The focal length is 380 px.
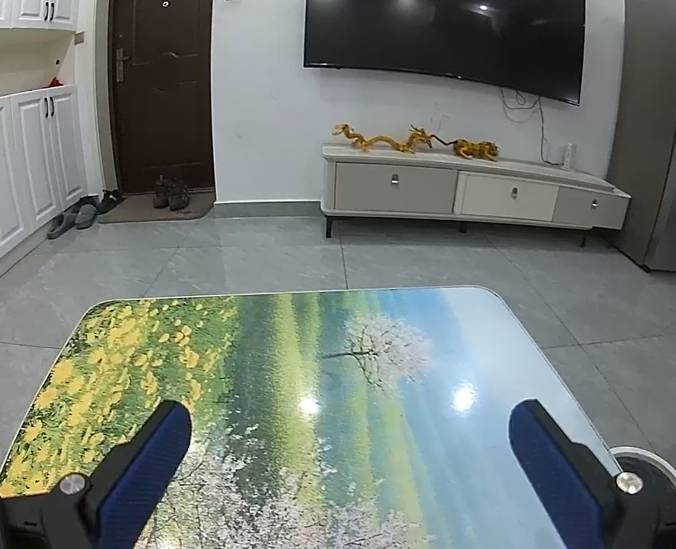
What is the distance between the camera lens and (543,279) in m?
1.585

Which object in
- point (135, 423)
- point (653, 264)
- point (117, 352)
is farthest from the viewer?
point (653, 264)

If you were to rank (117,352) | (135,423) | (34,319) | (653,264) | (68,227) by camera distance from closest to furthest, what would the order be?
(135,423) < (117,352) < (34,319) < (653,264) < (68,227)

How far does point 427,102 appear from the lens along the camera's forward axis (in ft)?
6.006

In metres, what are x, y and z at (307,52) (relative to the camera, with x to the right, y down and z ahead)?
(-0.158, -1.088, 1.627)

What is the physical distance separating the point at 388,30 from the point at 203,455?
1.920m

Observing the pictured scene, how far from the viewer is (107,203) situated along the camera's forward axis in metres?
2.275

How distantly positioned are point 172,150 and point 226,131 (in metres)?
0.839

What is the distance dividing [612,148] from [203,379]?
2.666 m

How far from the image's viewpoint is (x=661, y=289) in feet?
5.103

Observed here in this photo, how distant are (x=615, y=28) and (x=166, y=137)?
124.26 inches

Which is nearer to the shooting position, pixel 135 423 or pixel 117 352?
pixel 135 423

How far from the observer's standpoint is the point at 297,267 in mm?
1584

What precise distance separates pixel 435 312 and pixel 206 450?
318 millimetres

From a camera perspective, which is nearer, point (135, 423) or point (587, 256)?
point (135, 423)

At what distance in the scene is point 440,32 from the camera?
5.224 ft

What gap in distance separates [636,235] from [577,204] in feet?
1.575

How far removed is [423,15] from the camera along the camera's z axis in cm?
154.9

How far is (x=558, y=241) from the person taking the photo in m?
2.020

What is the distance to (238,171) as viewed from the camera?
1.989 m

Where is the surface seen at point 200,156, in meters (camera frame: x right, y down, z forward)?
(-0.980, -0.841, 2.487)

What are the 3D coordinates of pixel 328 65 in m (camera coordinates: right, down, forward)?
(-0.056, -1.030, 1.667)
